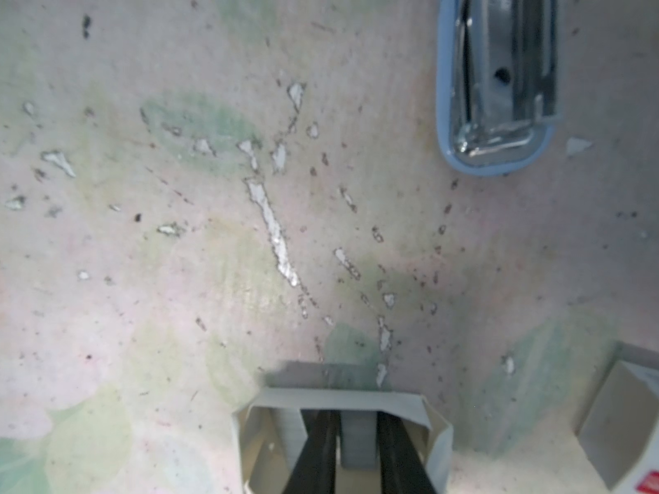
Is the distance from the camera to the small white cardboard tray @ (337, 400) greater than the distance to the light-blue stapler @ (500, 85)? yes
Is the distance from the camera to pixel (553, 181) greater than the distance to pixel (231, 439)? no
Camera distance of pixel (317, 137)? 3.2 inches
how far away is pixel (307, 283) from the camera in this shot 3.5 inches
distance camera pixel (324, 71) 3.0 inches
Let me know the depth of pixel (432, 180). 3.1 inches
